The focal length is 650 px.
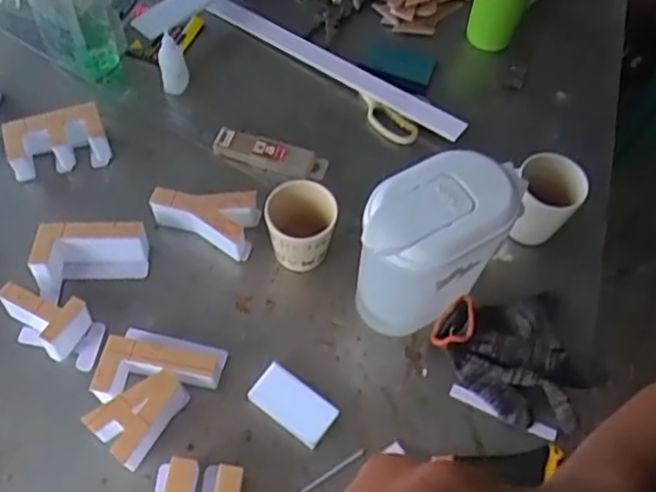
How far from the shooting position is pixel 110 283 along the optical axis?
726 millimetres

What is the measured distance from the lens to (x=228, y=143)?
0.817 m

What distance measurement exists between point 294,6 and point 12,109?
0.442m

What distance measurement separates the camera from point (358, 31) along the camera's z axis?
0.965m

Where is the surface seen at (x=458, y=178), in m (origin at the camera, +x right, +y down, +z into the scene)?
(0.115, -0.060, 0.573)

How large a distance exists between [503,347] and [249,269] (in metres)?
0.295

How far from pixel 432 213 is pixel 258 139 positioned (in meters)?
0.326

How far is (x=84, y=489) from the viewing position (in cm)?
61.1

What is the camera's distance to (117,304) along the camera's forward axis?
71.1 cm

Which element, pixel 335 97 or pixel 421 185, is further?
pixel 335 97

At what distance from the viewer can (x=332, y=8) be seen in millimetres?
1006

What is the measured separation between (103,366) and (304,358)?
7.87 inches

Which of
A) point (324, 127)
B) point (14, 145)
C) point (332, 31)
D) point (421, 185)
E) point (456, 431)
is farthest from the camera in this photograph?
point (332, 31)

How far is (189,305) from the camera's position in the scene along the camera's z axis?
0.717 meters

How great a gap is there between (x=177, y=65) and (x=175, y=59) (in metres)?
0.012

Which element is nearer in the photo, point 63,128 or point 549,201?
point 549,201

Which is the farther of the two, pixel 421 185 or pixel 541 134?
pixel 541 134

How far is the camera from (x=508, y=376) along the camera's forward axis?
0.668 meters

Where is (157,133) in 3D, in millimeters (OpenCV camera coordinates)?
(-228, -150, 859)

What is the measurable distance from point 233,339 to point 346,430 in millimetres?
151

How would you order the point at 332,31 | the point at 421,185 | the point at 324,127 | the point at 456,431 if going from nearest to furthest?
the point at 421,185
the point at 456,431
the point at 324,127
the point at 332,31

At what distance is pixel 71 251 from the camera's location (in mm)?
710

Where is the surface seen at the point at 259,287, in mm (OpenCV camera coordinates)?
(-78, 47, 736)
